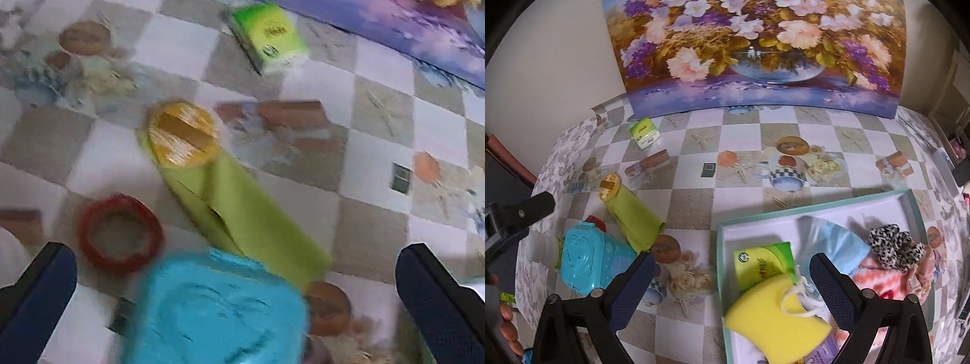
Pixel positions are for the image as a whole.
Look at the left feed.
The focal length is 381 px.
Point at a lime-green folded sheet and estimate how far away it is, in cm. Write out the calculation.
Location: (248, 208)
Edges: (191, 169), (306, 286)
Size in the image = √((306 − 191)² + (286 − 169)²) = 164 px
Actual size ≈ 11.8 cm
Distance from the camera = focal length × actual size / size in the image = 381 × 11.8 / 164 = 27.4 cm
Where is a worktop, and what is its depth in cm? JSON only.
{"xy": [385, 115], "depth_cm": 32.9}
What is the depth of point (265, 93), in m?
0.320
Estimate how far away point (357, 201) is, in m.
0.287
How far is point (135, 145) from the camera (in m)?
0.282
